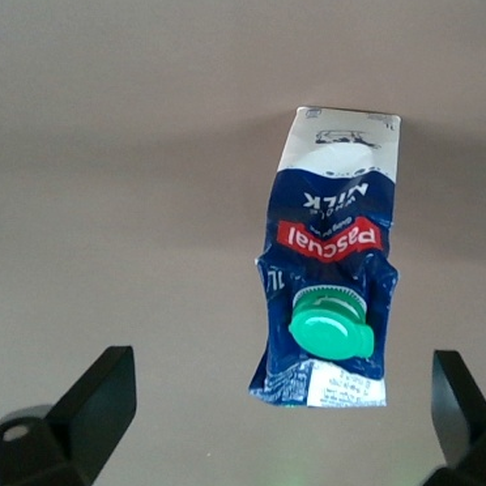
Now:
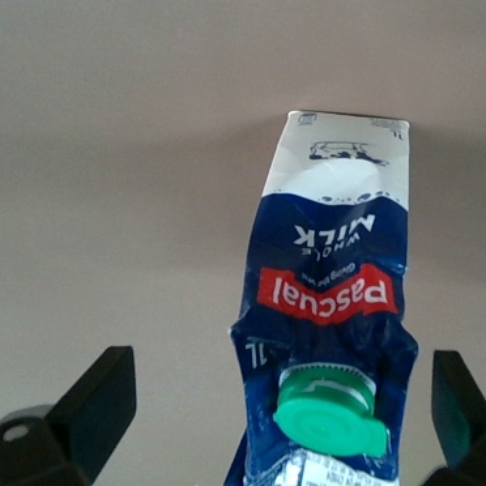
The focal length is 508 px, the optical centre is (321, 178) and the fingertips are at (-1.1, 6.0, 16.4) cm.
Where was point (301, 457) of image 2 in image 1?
[308, 367]
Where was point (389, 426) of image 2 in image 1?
[376, 335]
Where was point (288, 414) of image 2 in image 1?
[299, 325]
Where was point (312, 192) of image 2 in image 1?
[318, 168]
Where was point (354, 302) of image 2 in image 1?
[350, 244]
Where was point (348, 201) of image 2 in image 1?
[347, 175]
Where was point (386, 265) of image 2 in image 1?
[375, 220]
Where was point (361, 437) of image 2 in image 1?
[354, 341]
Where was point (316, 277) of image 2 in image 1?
[321, 230]
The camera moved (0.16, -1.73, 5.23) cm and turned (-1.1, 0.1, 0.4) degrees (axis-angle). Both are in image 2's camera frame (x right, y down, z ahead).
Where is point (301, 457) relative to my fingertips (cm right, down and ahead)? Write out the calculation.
In image 1: (308, 367)
Lens distortion: small
Corrected for the turn = (308, 367) rotated by (1.1, -0.1, -0.4) degrees = (308, 356)
Parallax in y = 356 - 457 = -101 px
Pixels from centre = 356 - 178 = 178 px
Depth = (focal length · move down - pixels from centre · move ahead) / parallax = (508 · (-1.73) - 178 · 5.23) / (-101) = (-878.84 - 930.94) / (-101) = -1809.78 / (-101) = 17.9 cm
Right of the camera ≈ -0.7 cm
Down from the camera ≈ 10.0 cm
From the fingertips = (right, down, depth) - fingertips = (-0.7, 10.0, 17.9) - (-1.1, 6.0, 16.4) = (0.4, 4.0, 1.5) cm
Between the fingers? no
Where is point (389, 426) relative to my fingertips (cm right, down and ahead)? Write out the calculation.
In image 1: (376, 335)
Lens distortion: small
Corrected for the turn = (376, 335) rotated by (1.1, -0.1, -0.4) degrees = (376, 324)
Parallax in y = 324 - 426 = -102 px
Pixels from centre = 324 - 178 = 146 px
Depth = (focal length · move down - pixels from centre · move ahead) / parallax = (508 · (-1.73) - 146 · 5.23) / (-102) = (-878.84 - 763.58) / (-102) = -1642.42 / (-102) = 16.1 cm
Right of the camera = (x - centre x) · depth / focal length = (389 - 321) · 16.1 / 508 = 2.2 cm
Down from the camera = (y - centre y) · depth / focal length = (426 - 178) · 16.1 / 508 = 7.9 cm
From the fingertips = (right, down, depth) - fingertips = (2.2, 7.9, 16.1) - (-1.1, 6.0, 16.4) = (3.3, 1.9, -0.3) cm
Between the fingers? no
